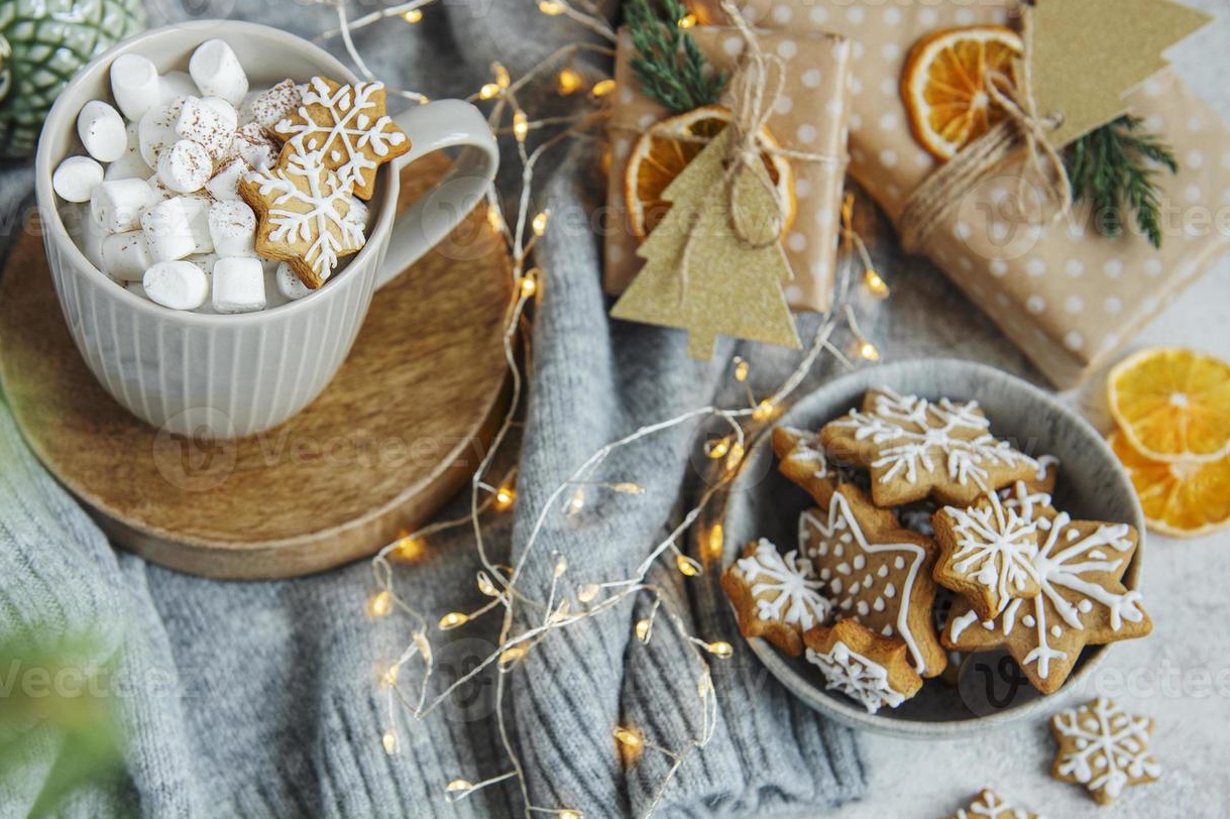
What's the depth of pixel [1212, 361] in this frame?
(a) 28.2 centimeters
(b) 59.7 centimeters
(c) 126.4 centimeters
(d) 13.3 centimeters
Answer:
b
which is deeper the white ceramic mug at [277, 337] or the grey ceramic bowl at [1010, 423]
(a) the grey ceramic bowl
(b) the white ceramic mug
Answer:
a
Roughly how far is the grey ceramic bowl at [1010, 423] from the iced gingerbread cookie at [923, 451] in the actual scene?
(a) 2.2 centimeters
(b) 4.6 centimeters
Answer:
b
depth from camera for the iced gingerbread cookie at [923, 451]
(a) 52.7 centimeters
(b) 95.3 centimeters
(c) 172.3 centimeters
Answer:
a
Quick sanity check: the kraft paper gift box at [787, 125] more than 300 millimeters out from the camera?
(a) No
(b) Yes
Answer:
b
